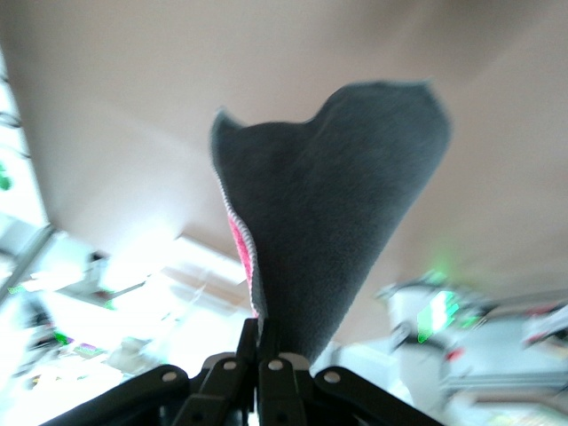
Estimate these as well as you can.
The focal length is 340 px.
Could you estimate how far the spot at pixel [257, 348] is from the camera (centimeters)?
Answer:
13.1 centimeters
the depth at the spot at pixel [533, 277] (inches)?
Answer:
27.7 inches
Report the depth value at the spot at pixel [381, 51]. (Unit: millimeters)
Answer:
409 millimeters
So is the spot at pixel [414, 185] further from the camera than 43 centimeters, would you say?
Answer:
no
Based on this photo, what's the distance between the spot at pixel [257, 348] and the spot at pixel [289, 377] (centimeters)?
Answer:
2.4 centimeters
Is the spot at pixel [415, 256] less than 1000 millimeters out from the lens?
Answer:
yes
